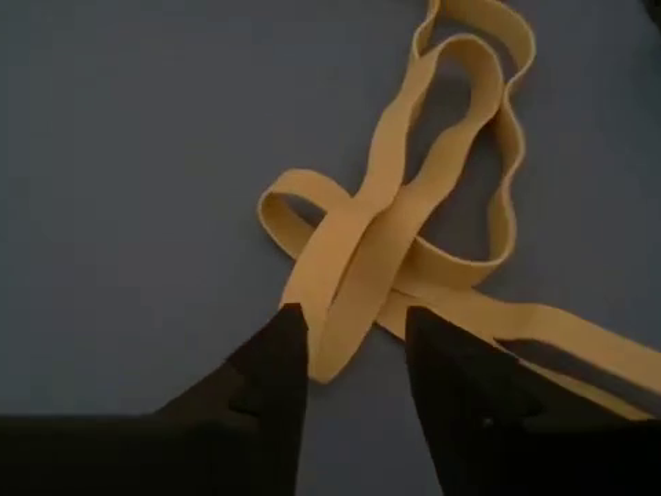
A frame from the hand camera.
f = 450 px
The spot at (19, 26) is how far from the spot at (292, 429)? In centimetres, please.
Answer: 23.1
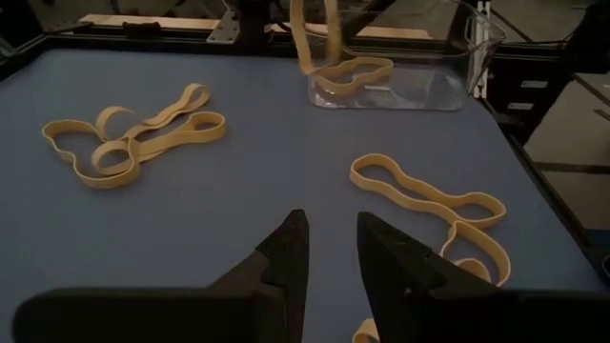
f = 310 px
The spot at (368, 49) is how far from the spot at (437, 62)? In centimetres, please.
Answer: 12.4
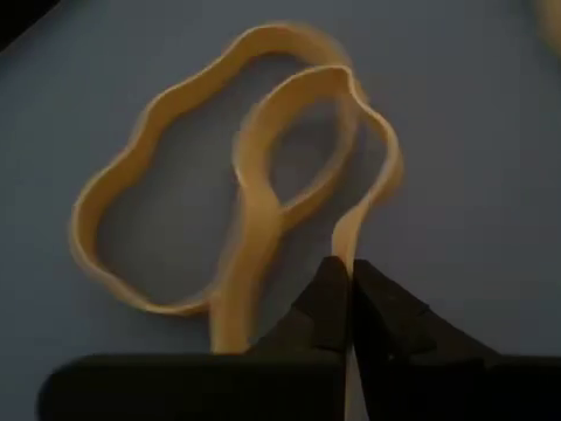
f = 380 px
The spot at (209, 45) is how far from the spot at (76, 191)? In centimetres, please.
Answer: 9.7
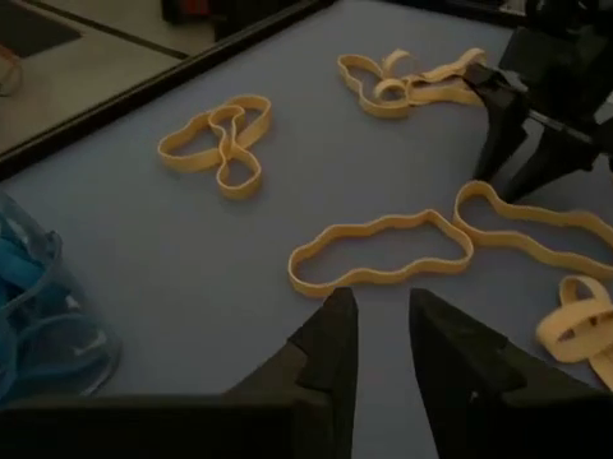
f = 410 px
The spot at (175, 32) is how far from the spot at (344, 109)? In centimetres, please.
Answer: 272.7
